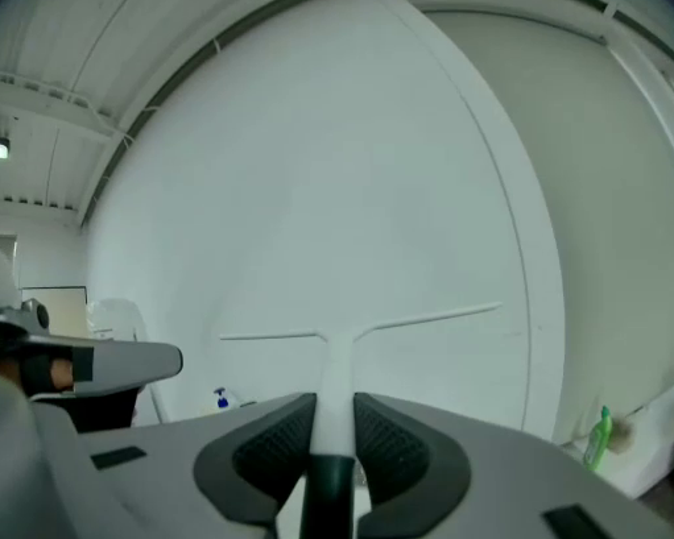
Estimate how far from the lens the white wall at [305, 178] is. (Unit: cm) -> I'd estimate 48.5 centimeters.
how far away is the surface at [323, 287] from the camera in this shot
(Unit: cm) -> 44.5 centimeters from the camera.
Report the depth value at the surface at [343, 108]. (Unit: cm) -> It's roughly 46.8 centimeters from the lens.
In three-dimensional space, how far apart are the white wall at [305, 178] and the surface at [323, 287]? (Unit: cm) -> Just about 28.1 centimeters.
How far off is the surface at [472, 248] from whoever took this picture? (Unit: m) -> Depth: 0.352 meters.
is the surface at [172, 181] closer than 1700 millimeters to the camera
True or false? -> true
